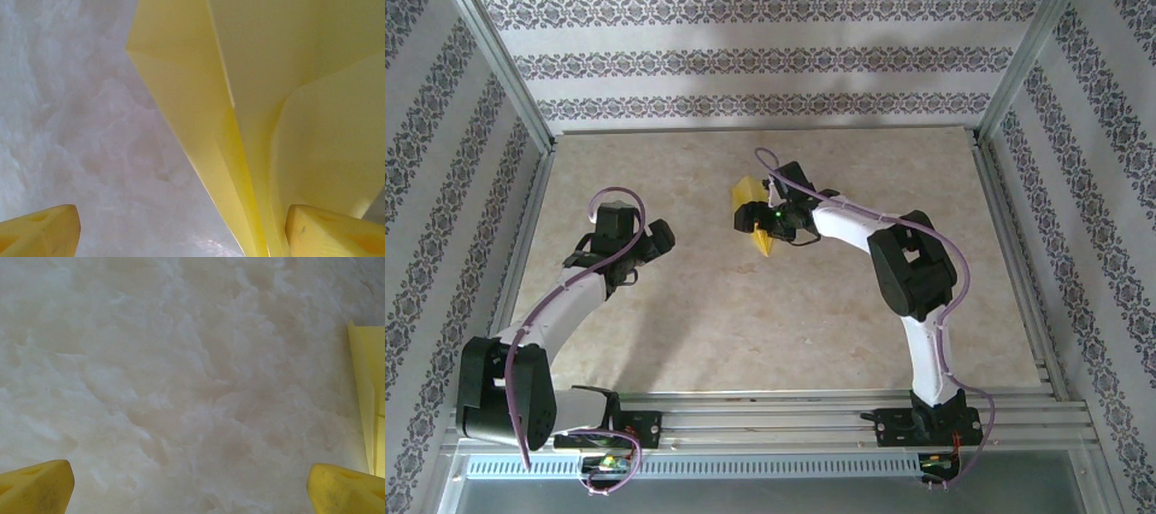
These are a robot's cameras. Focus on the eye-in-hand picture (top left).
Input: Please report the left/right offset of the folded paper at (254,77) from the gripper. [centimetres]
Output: 3.1 cm to the right
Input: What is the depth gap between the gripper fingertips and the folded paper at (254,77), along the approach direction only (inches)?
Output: 1.5 in
